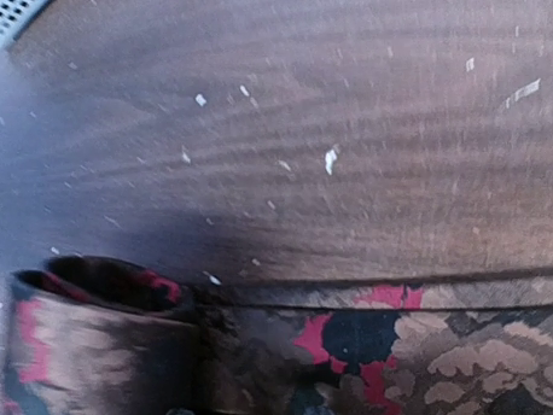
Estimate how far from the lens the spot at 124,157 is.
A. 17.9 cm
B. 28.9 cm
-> A
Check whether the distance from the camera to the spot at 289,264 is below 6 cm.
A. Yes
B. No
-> B
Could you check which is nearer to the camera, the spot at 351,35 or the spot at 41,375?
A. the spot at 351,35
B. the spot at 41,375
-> B
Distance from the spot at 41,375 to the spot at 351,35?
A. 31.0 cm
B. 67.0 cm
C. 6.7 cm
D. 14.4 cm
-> D
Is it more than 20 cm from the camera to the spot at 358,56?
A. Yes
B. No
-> B
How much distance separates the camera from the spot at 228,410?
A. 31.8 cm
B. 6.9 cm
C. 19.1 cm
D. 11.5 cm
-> D
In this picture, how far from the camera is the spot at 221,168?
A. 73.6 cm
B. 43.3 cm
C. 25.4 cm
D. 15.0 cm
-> D
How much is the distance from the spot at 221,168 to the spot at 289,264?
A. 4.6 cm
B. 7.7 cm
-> A
